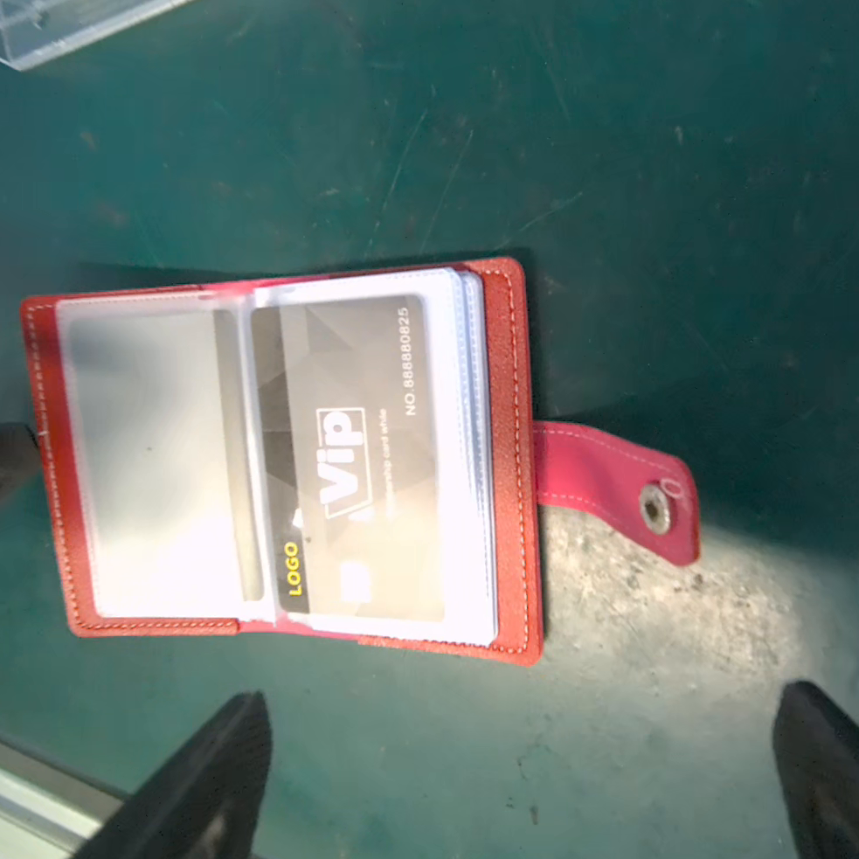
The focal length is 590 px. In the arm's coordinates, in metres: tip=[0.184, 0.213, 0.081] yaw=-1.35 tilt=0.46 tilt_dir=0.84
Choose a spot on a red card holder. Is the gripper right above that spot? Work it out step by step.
Red card holder: pixel (511, 467)
Spot straight below the gripper: (571, 579)
Gap right in the picture ≈ -0.016 m
Gap up in the picture ≈ 0.029 m
Picture right, in the arm's axes = (cos(yaw), sin(yaw)) = (cos(-1.35), sin(-1.35)) = (0.219, -0.976)
Picture up, in the arm's axes = (-sin(yaw), cos(yaw)) = (0.976, 0.219)
Move = gap right × picture right + gap up × picture up = -0.016 × (0.219, -0.976) + 0.029 × (0.976, 0.219) = (0.025, 0.022) m
Target = tip + move = (0.184, 0.213) + (0.025, 0.022) = (0.209, 0.235) m
Distance to move = √(0.025² + 0.022²) = 0.033 m
Lined up (within 0.02 m)? 0.033 ≥ 0.02, so no
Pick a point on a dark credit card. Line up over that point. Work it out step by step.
Dark credit card: pixel (348, 446)
Spot straight below the gripper: (571, 579)
Gap right in the picture ≈ -0.065 m
Gap up in the picture ≈ 0.033 m
Picture right, in the arm's axes = (cos(yaw), sin(yaw)) = (cos(-1.35), sin(-1.35)) = (0.219, -0.976)
Picture up, in the arm's axes = (-sin(yaw), cos(yaw)) = (0.976, 0.219)
Move = gap right × picture right + gap up × picture up = -0.065 × (0.219, -0.976) + 0.033 × (0.976, 0.219) = (0.018, 0.071) m
Target = tip + move = (0.184, 0.213) + (0.018, 0.071) = (0.202, 0.284) m
Distance to move = √(0.018² + 0.071²) = 0.073 m
Lined up already (within 0.02 m)? 0.073 ≥ 0.02, so no
